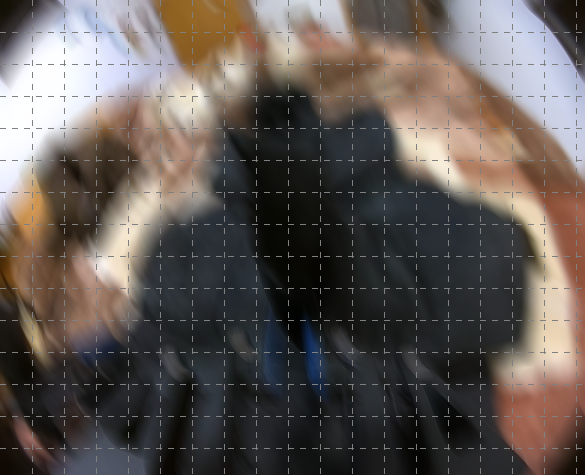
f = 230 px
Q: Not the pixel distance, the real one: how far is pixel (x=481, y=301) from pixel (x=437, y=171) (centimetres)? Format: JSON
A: {"result_cm": 23.2}
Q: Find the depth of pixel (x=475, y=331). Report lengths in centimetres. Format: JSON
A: {"result_cm": 10.8}
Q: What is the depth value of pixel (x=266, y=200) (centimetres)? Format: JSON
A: {"result_cm": 6.5}
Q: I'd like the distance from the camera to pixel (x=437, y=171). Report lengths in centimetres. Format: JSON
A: {"result_cm": 27.1}
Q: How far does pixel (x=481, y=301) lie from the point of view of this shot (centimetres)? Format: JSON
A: {"result_cm": 11.5}
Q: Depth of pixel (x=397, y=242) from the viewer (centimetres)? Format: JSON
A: {"result_cm": 16.5}
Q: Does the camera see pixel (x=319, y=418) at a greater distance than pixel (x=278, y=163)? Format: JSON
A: {"result": true}
